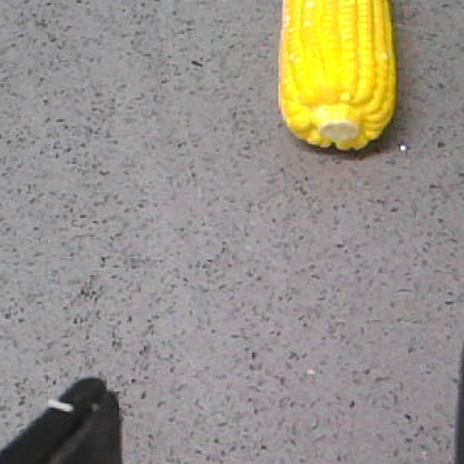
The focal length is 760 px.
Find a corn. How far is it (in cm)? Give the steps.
Location: (337, 14)
Opposite edges: (282, 12), (392, 12)
Span in the image = 392 - 282 = 110 px
Actual span: about 5.0 cm
Depth = focal length * actual span / span in the image = 760 * 5.0 / 110 = 34.5 cm
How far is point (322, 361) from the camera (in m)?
0.290
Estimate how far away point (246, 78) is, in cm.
37.3
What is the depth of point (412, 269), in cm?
31.2
